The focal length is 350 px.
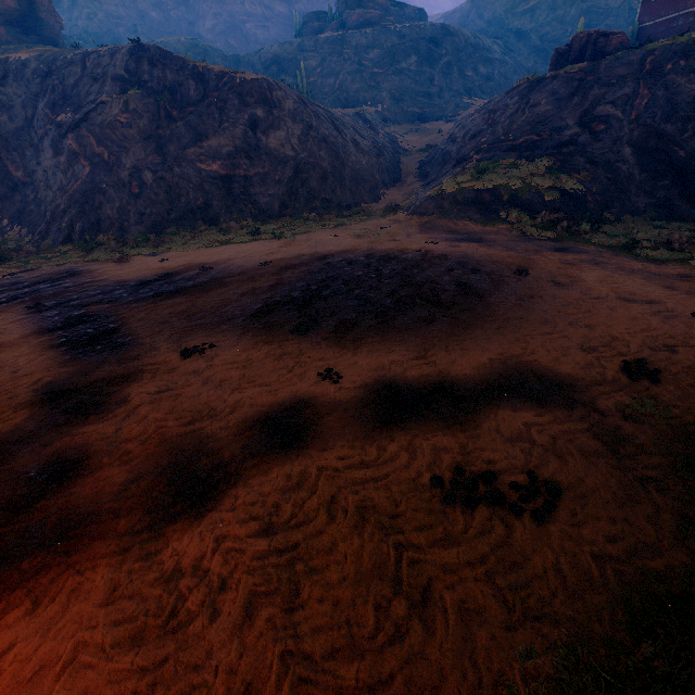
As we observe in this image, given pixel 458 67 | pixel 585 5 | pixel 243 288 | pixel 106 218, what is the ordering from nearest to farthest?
pixel 243 288
pixel 106 218
pixel 458 67
pixel 585 5

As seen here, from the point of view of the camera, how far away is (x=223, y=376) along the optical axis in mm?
7188

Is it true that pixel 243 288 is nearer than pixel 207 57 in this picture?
Yes

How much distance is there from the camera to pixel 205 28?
218 feet

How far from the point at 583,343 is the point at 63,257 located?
2435cm

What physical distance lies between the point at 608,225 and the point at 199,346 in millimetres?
18152

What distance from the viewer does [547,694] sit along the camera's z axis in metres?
2.71

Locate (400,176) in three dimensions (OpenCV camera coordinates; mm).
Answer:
(4893, -15888, 32281)

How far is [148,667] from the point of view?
3.05m

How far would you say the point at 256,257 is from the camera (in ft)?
52.5

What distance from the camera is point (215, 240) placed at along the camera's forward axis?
65.0 ft

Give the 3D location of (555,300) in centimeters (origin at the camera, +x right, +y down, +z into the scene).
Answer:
(559, -127, 934)

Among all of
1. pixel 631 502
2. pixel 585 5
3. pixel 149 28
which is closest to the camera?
pixel 631 502

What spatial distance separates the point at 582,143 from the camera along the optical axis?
63.4ft

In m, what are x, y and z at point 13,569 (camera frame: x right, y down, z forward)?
(-3.77, 2.51, 3.93)

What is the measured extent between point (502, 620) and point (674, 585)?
1.72 meters

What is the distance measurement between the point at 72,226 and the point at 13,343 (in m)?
16.9

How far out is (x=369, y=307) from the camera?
988 centimetres

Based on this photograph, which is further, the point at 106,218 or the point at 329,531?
the point at 106,218

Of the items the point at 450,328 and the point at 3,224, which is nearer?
the point at 450,328

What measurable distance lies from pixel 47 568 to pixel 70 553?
22cm

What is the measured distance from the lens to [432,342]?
25.5 ft

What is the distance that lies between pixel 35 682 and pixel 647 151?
26.8 m
